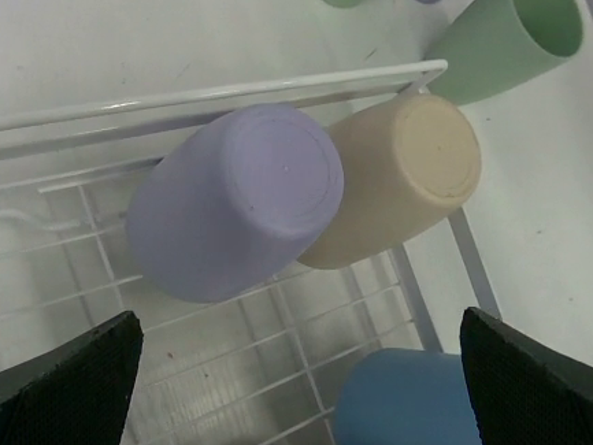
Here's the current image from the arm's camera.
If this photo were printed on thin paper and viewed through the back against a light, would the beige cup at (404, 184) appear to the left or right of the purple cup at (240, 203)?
left
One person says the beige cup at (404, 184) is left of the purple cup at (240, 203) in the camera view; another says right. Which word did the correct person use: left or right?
right
